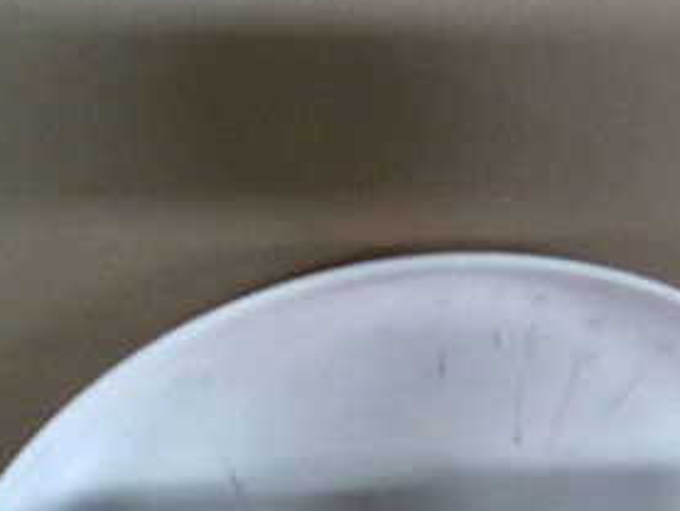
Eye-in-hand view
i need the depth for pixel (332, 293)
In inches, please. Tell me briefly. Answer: Along the camera's viewing axis, pixel (332, 293) is 6.3 inches out.
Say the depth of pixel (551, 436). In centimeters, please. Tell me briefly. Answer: The distance between the lens and pixel (551, 436) is 17.7 centimeters.
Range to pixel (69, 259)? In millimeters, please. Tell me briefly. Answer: The range from the camera to pixel (69, 259) is 171 millimeters.
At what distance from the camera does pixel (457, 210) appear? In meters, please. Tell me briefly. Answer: Seen from the camera, pixel (457, 210) lies at a depth of 0.168 meters.
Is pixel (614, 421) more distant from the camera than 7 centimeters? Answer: yes
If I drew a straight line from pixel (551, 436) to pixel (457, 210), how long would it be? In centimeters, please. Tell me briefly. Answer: The direct distance between pixel (551, 436) and pixel (457, 210) works out to 4.8 centimeters.
